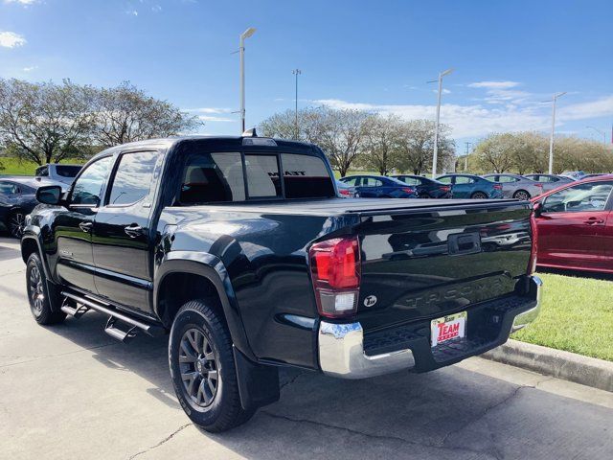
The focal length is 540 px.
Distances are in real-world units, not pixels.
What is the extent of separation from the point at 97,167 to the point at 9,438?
2.50 m

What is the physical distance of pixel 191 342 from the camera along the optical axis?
3545 mm

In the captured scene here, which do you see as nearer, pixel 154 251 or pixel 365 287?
pixel 365 287

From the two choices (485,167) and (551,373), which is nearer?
(551,373)

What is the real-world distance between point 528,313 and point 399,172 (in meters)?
56.1

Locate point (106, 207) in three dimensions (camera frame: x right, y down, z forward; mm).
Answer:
(-1663, -187, 4508)

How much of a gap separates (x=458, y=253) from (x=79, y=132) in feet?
138

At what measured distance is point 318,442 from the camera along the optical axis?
331cm

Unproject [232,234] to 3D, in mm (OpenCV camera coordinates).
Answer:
(-431, 25, 3143)

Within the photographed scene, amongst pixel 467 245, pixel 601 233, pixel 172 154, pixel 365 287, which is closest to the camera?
pixel 365 287

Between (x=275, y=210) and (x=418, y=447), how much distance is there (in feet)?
5.41

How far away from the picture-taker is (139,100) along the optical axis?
1636 inches

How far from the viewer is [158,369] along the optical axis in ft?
15.0

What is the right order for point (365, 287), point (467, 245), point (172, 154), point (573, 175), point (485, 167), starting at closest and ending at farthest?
1. point (365, 287)
2. point (467, 245)
3. point (172, 154)
4. point (573, 175)
5. point (485, 167)

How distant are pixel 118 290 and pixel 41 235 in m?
1.76

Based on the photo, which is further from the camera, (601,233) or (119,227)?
(601,233)

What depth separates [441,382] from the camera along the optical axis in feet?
13.9

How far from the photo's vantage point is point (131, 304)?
4.18m

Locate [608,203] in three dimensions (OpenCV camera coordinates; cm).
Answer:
(418, -36, 750)

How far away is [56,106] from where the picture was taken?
39.5 m

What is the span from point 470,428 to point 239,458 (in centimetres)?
147

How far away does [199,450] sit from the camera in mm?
3227

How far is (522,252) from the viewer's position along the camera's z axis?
3662 millimetres
